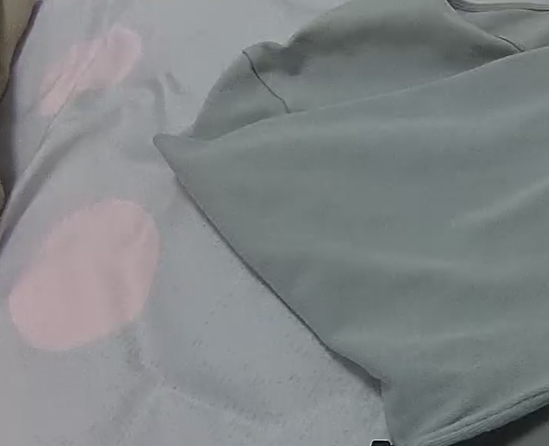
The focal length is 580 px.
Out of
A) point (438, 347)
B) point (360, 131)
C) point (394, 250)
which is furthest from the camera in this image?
point (360, 131)

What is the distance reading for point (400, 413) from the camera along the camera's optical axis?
15.2 centimetres

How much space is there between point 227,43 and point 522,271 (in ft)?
0.643

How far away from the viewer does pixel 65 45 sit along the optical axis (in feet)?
1.143

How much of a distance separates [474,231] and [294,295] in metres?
0.063

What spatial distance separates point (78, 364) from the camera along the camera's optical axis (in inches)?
8.11

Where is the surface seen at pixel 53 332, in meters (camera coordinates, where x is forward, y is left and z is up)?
(0.217, 0.090, -0.039)

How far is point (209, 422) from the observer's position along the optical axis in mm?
179

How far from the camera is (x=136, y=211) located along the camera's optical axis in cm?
24.1

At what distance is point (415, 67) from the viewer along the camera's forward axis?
0.231 meters

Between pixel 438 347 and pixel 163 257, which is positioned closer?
pixel 438 347

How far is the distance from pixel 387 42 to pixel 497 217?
9.5 centimetres

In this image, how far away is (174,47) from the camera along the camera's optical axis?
12.08 inches

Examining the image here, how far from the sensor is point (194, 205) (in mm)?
233

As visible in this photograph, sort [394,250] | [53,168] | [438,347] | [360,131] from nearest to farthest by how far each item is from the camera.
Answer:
1. [438,347]
2. [394,250]
3. [360,131]
4. [53,168]

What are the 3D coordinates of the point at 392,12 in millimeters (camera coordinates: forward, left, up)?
(236, -46, 92)

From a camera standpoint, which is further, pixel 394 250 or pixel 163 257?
pixel 163 257

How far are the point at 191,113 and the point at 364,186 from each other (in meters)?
0.104

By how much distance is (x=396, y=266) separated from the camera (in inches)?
7.14

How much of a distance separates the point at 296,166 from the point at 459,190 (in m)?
0.059

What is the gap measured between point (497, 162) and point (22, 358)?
0.198 m

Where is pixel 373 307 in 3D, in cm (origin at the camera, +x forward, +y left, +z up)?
(17.8, -3.1, -2.6)

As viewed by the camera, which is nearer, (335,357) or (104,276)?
(335,357)
